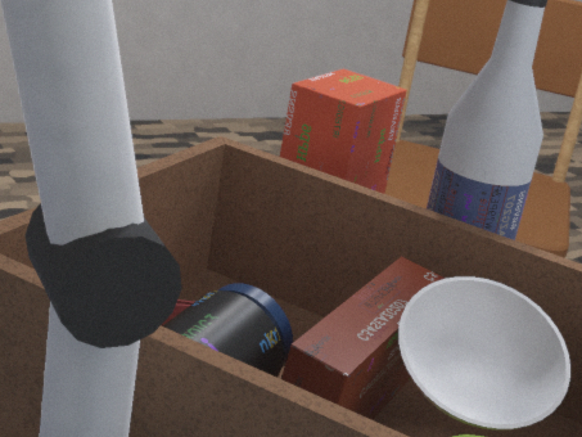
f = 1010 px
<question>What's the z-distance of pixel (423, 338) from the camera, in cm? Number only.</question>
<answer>67.7</answer>
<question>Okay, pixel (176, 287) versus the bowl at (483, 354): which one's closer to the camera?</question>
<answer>pixel (176, 287)</answer>
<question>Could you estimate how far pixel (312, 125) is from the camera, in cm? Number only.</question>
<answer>88.6</answer>
